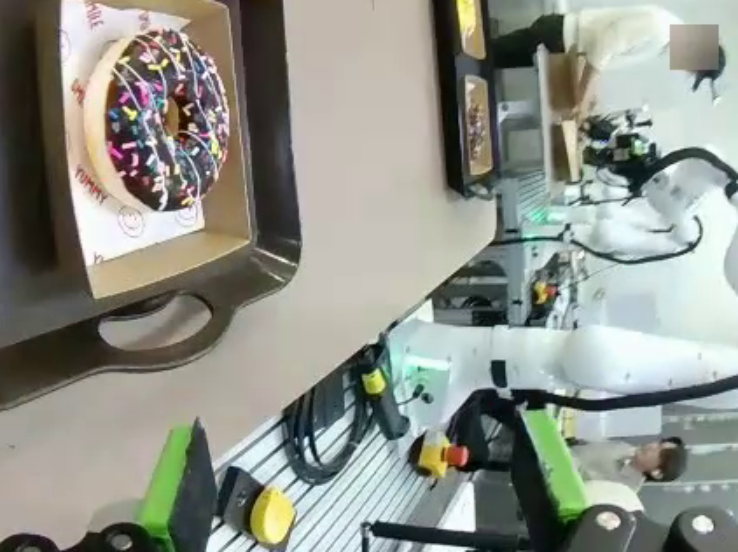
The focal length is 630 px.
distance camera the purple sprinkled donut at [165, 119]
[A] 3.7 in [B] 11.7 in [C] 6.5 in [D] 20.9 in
B
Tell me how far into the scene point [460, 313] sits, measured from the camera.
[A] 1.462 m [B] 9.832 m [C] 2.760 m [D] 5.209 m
C
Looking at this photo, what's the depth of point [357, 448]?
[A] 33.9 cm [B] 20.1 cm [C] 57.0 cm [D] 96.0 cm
D
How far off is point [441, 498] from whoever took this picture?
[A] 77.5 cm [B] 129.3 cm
B
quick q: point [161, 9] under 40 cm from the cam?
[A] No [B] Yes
B
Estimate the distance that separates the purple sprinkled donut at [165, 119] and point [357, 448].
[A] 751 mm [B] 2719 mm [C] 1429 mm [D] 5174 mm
A
